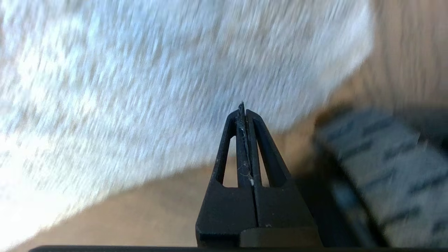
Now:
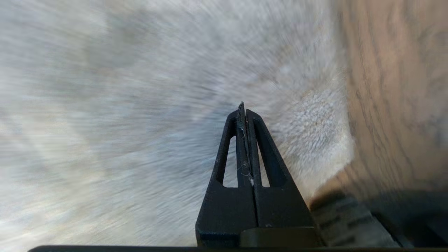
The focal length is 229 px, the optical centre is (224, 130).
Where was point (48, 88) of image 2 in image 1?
out of view
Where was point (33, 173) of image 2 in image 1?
out of view
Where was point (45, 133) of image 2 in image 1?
out of view
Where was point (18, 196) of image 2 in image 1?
out of view
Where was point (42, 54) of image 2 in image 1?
out of view
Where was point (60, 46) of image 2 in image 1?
out of view
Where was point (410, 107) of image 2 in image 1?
out of view
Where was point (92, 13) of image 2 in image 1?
out of view
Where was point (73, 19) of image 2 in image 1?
out of view
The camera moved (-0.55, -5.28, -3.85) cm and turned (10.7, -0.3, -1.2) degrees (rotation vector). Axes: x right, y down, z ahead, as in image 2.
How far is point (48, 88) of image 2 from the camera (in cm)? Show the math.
Match in image 1: out of view, so can't triangulate
Depth by eye: about 12.6 cm
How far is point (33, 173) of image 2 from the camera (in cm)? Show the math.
Match in image 1: out of view, so can't triangulate
Depth by eye: about 15.9 cm
